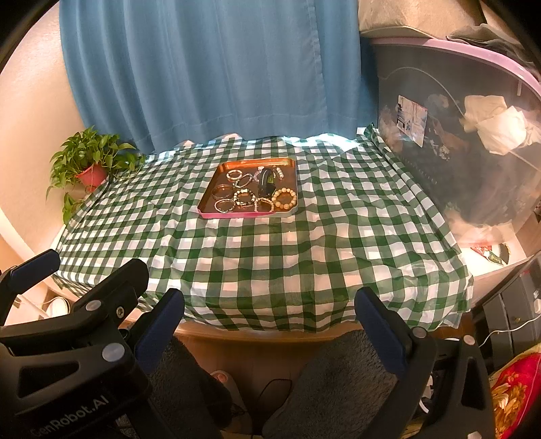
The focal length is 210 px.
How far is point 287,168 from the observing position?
24.35 inches

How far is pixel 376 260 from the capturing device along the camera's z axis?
0.371 m

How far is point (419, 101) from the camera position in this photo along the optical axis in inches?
13.48

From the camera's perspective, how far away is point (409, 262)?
13.48 inches

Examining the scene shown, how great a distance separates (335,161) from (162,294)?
2.004 feet

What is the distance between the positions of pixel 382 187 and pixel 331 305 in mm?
381

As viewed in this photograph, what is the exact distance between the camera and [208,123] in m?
0.735

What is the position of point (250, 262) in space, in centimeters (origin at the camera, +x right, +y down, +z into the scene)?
(-3.7, 6.5, 40.1)

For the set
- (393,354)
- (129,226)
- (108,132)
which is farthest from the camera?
(108,132)

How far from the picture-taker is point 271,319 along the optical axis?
37.5 centimetres

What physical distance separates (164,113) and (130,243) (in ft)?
1.853

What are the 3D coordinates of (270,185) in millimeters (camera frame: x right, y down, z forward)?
(3, -112, 528)

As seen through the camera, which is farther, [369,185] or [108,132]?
[108,132]

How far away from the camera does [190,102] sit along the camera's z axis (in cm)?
64.4

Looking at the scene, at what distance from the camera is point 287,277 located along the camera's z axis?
0.355 meters

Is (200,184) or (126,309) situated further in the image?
(200,184)

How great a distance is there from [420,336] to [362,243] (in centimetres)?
36.6

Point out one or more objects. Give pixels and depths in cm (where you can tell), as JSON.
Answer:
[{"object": "black band", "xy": [265, 185]}, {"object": "tan beaded bracelet", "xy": [285, 198]}, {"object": "green checked tablecloth", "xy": [287, 243], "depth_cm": 42.4}, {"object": "potted plant", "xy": [90, 165]}, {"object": "large clear storage bin", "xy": [473, 142]}]
